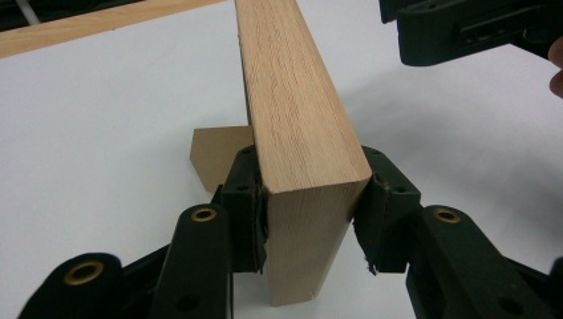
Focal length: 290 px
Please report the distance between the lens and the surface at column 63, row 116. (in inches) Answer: Around 9.4 in
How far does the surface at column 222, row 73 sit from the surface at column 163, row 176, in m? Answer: Around 0.131 m
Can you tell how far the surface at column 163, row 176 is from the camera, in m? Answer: Around 0.210 m
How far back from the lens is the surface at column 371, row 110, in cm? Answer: Around 27.7 cm
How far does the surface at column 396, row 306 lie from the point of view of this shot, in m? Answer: Around 0.168 m
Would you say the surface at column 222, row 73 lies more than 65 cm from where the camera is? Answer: No
